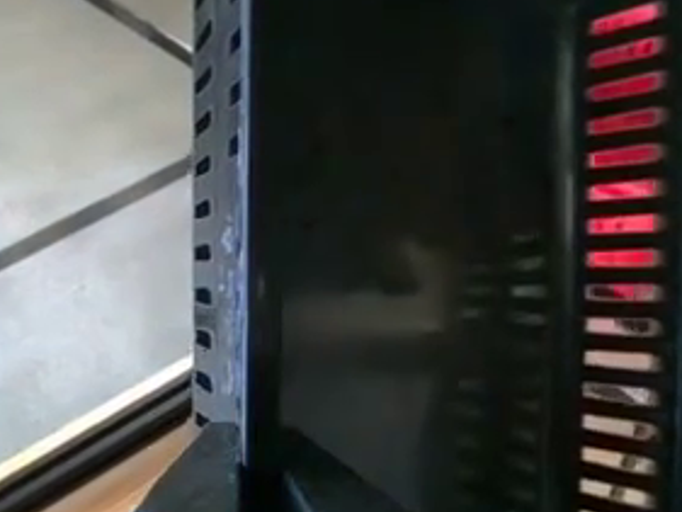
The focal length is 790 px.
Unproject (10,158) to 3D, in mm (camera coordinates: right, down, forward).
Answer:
(-1014, -305, 2320)

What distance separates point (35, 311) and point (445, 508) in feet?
5.91

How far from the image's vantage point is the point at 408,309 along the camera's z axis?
0.637 ft

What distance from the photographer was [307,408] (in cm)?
18.0

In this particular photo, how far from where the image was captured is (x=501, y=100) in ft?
0.68

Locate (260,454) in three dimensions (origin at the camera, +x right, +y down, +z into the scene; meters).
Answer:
(-0.010, 0.024, 0.092)

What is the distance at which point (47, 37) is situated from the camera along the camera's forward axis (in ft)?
9.64

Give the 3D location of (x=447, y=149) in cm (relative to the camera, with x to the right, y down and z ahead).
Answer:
(2.5, -2.5, 20.1)

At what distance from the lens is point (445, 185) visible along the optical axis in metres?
0.20

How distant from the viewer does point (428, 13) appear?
0.653 ft

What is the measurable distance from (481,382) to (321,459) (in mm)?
116

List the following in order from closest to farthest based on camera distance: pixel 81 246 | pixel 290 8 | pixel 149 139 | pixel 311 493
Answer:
pixel 311 493
pixel 290 8
pixel 81 246
pixel 149 139

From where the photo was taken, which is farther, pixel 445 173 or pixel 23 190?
pixel 23 190

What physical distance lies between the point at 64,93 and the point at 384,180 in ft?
8.73

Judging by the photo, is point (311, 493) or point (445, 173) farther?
point (445, 173)

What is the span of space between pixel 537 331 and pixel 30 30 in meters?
3.17

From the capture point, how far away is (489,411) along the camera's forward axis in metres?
0.20

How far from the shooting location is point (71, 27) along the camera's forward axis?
2.98 m

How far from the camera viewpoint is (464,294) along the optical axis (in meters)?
0.20

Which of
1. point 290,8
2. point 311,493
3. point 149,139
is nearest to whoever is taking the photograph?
point 311,493

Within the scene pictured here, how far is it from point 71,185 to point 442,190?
2.17 metres

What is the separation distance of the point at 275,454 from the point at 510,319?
4.93 inches

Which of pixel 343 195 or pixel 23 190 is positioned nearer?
pixel 343 195
